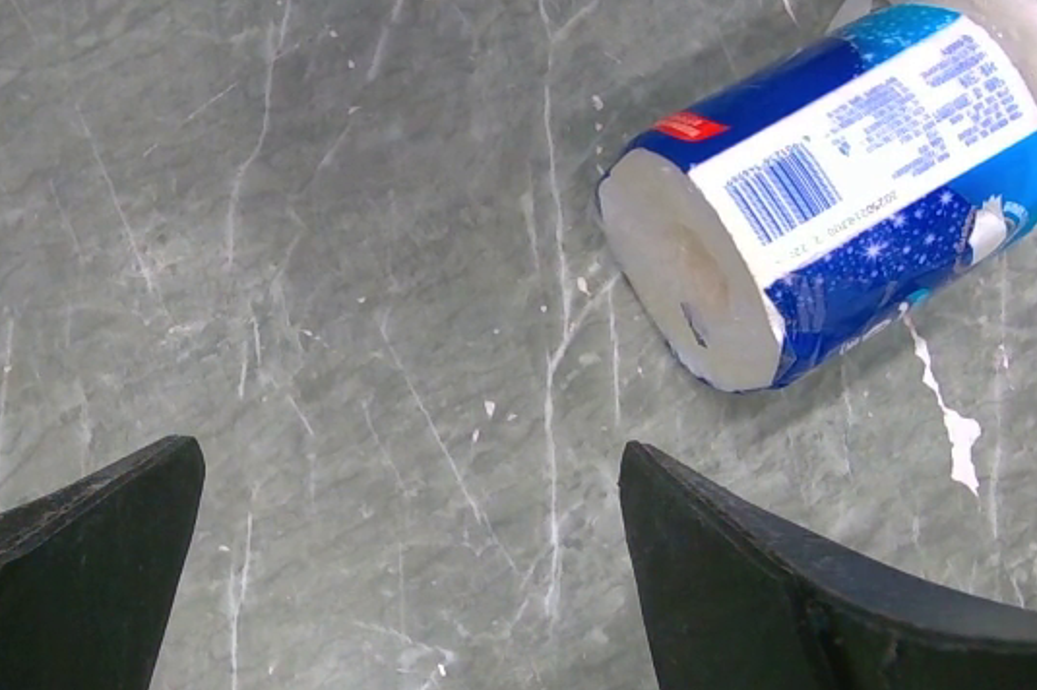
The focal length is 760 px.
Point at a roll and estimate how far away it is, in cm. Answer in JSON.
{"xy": [795, 208], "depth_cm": 23.1}
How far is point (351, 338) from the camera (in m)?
0.326
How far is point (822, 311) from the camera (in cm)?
23.7
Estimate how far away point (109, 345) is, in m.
0.321
